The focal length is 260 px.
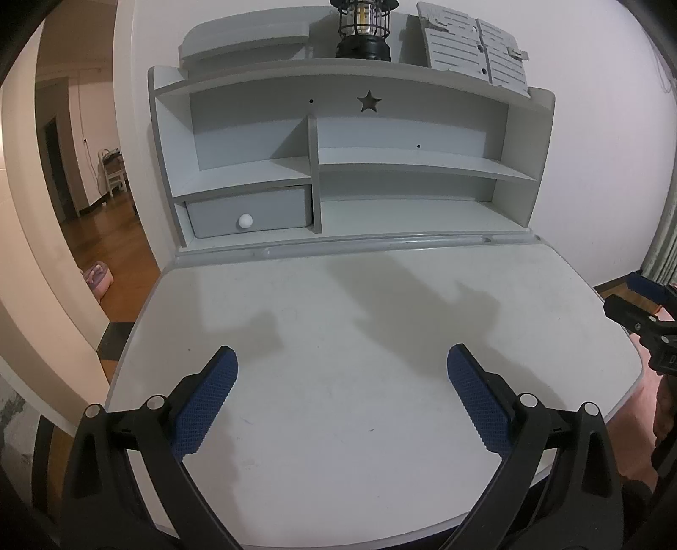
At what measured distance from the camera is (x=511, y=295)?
0.323 meters

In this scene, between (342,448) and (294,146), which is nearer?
(342,448)

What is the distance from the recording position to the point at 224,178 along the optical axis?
413 millimetres

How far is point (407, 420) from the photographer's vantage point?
20.1cm

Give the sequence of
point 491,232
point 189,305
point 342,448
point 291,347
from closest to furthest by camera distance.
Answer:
point 342,448
point 291,347
point 189,305
point 491,232

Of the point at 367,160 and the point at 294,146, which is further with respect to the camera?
the point at 294,146

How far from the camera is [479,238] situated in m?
0.449

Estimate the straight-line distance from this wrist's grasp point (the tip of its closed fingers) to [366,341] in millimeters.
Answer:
150

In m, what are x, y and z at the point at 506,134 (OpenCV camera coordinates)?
(0.416, -0.349, 0.483)

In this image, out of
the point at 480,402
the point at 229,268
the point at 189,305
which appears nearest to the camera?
the point at 480,402

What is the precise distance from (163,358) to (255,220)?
0.278 metres

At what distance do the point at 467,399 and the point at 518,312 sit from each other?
29.4 cm

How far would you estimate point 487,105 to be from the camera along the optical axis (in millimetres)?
443

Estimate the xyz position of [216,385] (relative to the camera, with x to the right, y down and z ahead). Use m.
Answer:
(-0.047, 0.042, 0.084)

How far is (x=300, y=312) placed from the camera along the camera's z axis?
307mm

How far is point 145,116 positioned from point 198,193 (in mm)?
279

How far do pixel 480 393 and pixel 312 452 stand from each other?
0.538 ft

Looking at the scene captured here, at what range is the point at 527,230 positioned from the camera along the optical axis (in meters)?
0.487

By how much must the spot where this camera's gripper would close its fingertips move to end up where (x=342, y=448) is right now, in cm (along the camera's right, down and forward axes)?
(0.2, 11.0, 5.1)

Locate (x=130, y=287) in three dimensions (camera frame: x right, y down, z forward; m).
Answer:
(-1.430, 0.091, 1.356)

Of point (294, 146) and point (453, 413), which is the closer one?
point (453, 413)

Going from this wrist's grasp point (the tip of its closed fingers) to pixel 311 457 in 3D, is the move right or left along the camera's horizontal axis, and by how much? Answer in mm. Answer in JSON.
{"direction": "left", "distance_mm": 23}

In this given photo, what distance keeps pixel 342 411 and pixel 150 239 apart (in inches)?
25.53

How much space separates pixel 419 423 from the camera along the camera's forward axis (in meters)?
0.197

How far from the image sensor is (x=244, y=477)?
15.4 cm

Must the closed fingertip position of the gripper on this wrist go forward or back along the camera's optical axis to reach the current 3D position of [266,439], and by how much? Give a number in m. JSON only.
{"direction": "forward", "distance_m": 0.055}

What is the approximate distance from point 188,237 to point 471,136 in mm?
645
